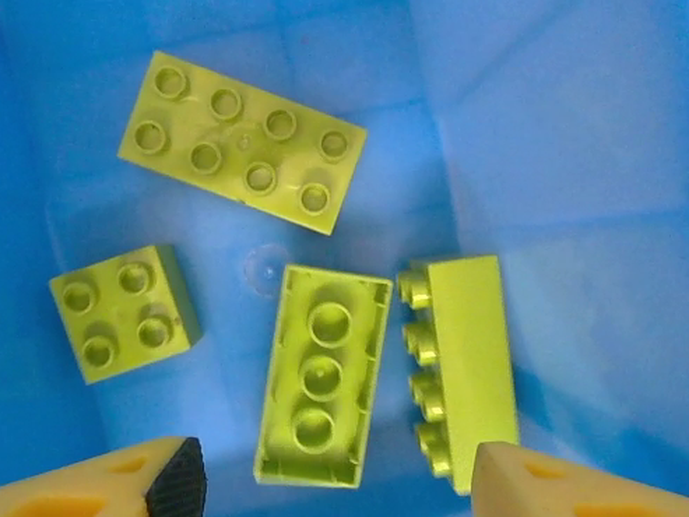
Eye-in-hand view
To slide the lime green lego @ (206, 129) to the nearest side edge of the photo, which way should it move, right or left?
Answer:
left
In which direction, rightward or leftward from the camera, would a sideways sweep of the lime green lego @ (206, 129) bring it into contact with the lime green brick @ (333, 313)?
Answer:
rightward
